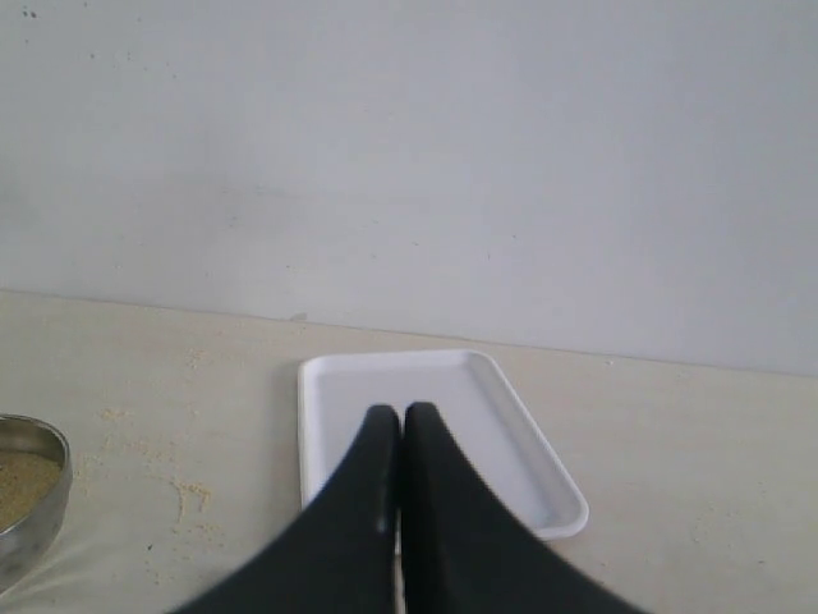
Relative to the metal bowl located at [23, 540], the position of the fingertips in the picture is higher.
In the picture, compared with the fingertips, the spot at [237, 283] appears higher.
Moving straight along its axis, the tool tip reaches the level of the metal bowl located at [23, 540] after 6.6 inches.
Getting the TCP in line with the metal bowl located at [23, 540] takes 7.9 inches to the left and 6.9 inches down.
